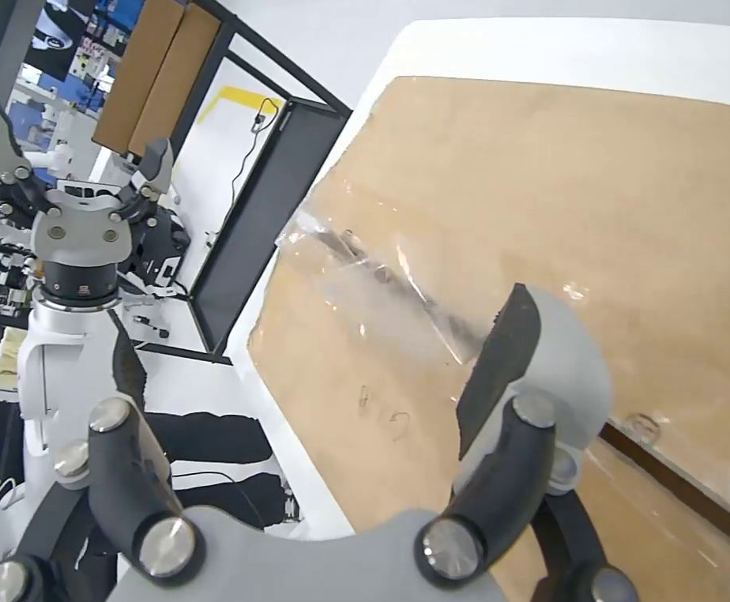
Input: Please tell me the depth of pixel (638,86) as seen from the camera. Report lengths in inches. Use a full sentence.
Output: Along the camera's viewing axis, pixel (638,86) is 12.5 in out.
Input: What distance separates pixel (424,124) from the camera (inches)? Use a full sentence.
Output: Along the camera's viewing axis, pixel (424,124) is 9.4 in out.
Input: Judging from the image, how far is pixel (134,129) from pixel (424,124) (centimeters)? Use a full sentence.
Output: Pixel (424,124) lies at a distance from pixel (134,129) of about 69.2 cm.
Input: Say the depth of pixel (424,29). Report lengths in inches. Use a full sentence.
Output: Seen from the camera, pixel (424,29) lies at a depth of 20.5 in.
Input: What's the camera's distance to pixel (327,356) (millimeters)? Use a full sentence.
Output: Pixel (327,356) sits 247 mm from the camera.
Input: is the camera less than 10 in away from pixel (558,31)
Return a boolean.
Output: false
